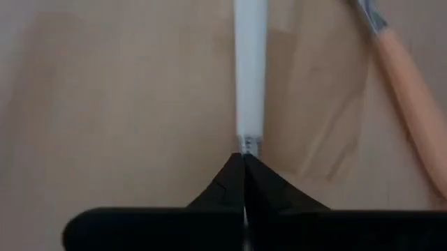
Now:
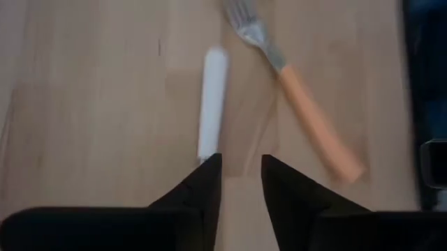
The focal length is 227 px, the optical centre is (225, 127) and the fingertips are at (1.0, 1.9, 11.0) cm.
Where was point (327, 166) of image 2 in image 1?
[432, 184]
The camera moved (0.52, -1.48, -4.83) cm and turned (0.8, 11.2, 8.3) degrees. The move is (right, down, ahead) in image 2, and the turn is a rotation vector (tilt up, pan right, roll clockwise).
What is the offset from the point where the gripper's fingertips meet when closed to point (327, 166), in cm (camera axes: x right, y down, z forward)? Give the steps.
In image 1: (432, 184)
Lens distortion: small
Corrected for the turn = (432, 184) rotated by (-0.8, -11.2, -8.3) degrees = (368, 156)
Shift in x = 368 - 327 = 41 px
Pixels from centre = 368 - 225 = 143 px
Depth = (focal length * move right - pixels from centre * move ahead) / shift = (227 * 0.52 - 143 * (-4.83)) / 41 = (118.04 - (-690.69)) / 41 = 808.73 / 41 = 19.7 cm
Right of the camera: about 9.0 cm
Down from the camera: about 3.5 cm
From the fingertips = (right, down, depth) - fingertips = (9.0, 3.5, 19.7) - (1.0, 1.9, 11.0) = (8.0, 1.6, 8.7) cm
Between the fingers? no
